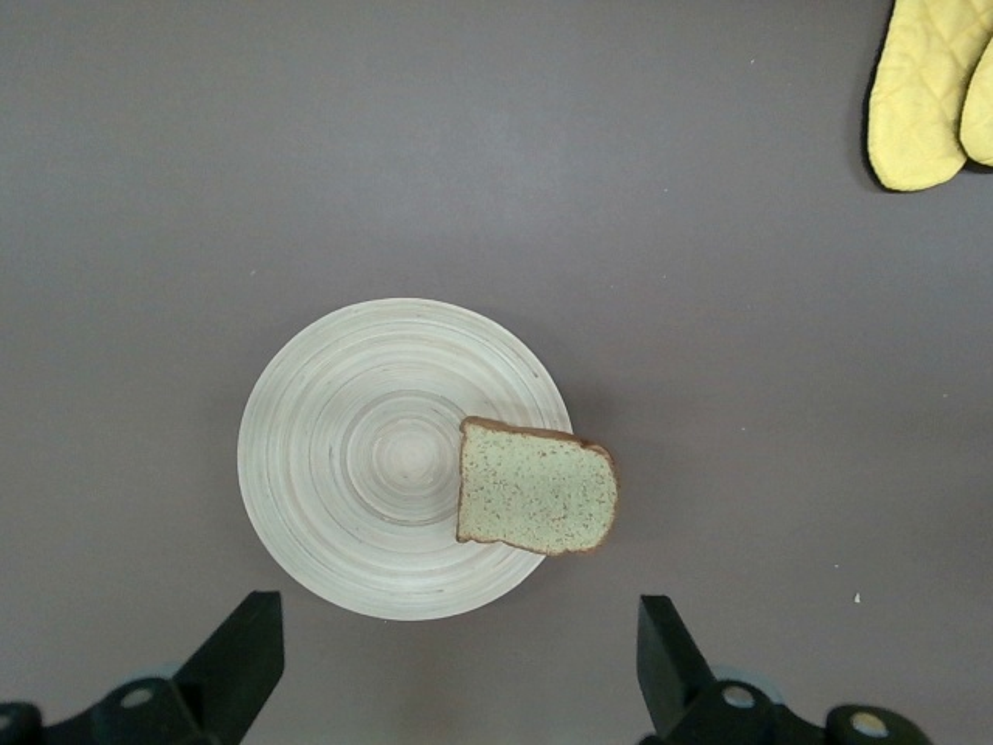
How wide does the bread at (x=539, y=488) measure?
137 mm.
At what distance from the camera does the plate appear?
543 mm.
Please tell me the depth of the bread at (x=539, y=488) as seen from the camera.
522 mm.
